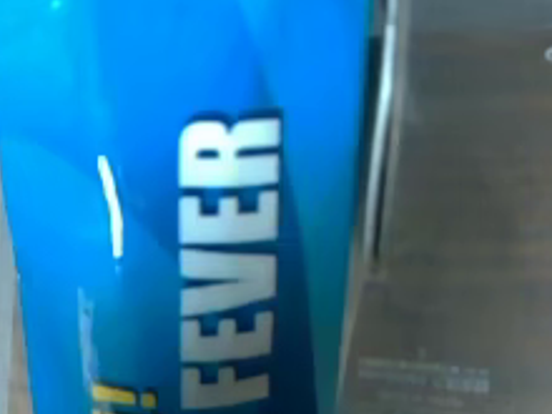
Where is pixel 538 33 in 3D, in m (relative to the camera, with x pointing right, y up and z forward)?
(0.066, 0.044, 0.221)

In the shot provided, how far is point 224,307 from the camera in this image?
55mm

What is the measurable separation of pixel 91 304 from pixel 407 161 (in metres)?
0.182

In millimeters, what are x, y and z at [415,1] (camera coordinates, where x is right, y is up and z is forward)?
(37, 56, 233)

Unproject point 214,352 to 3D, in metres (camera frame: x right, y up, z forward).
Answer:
(-0.004, -0.010, 0.056)

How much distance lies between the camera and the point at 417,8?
233 mm

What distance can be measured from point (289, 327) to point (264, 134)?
0.54 inches

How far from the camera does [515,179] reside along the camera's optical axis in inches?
8.61

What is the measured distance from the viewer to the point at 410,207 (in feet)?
0.746

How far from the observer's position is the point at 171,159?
0.053 m

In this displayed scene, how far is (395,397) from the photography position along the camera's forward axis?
8.77 inches

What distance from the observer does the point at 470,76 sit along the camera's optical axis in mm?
226

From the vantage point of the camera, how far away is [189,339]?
0.180ft

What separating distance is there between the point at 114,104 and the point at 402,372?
185 millimetres

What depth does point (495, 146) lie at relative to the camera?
221 millimetres
